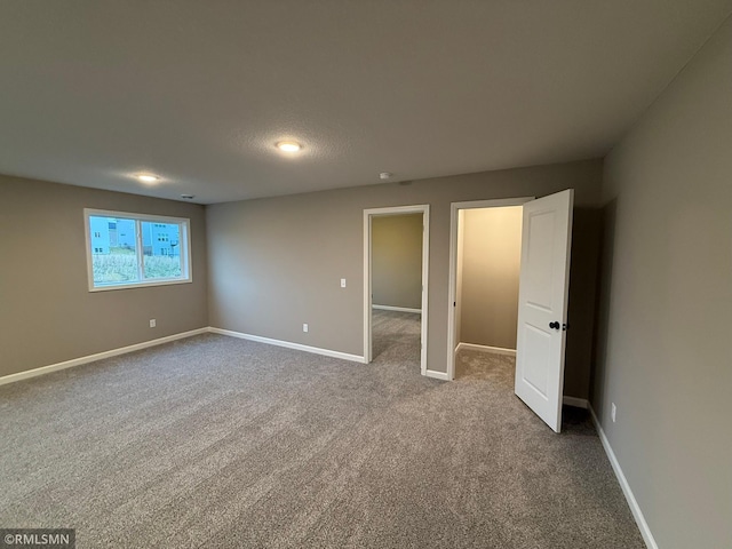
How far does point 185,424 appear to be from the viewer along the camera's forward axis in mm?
2682

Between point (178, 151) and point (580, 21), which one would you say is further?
point (178, 151)

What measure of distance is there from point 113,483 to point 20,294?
3.19 meters

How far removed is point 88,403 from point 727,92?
16.6 ft

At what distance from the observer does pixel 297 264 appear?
15.4ft

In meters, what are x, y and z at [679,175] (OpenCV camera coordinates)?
(1.55, -0.49, 1.46)

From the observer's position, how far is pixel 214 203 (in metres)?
5.41

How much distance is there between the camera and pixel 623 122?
2023mm

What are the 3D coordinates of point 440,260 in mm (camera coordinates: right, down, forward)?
(910, -174, 3592)

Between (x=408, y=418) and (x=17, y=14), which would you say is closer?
(x=17, y=14)

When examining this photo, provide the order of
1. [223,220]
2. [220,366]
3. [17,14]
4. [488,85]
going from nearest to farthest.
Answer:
[17,14], [488,85], [220,366], [223,220]

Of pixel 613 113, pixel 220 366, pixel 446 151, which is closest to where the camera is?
pixel 613 113

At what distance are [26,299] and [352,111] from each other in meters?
4.66

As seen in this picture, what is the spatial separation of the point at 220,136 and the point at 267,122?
0.50 meters

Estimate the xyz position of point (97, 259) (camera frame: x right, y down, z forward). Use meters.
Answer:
(-3.91, -0.23, 4.31)

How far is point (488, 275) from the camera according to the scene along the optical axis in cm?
455

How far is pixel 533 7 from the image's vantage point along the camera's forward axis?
3.48 ft

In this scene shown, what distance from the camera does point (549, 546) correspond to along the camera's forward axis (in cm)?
155

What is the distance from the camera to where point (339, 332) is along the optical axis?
14.4 ft

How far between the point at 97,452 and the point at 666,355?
12.6 feet

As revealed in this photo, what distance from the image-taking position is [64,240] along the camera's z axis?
3.94 meters

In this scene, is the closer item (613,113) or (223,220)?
(613,113)

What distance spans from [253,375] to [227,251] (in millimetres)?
2626
